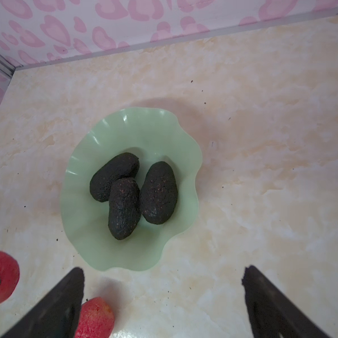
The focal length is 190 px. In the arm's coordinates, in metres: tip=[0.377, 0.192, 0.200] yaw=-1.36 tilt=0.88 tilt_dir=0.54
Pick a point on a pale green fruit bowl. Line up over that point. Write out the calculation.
Pale green fruit bowl: at (136, 128)
Going straight down, the gripper lands at: (209, 254)
Gap right in the picture ≈ -0.097 m
Gap up in the picture ≈ 0.181 m
Picture right, in the arm's axes = (cos(yaw), sin(yaw)) = (cos(-1.36), sin(-1.36)) = (0.209, -0.978)
Picture up, in the arm's axes = (-sin(yaw), cos(yaw)) = (0.978, 0.209)
Move = gap right × picture right + gap up × picture up = -0.097 × (0.209, -0.978) + 0.181 × (0.978, 0.209) = (0.157, 0.133) m
New position = tip + move = (0.377, 0.192) + (0.157, 0.133) = (0.534, 0.325) m
Length of the move = √(0.157² + 0.133²) = 0.206 m
Lined up already (within 0.02 m)? 0.206 ≥ 0.02, so no
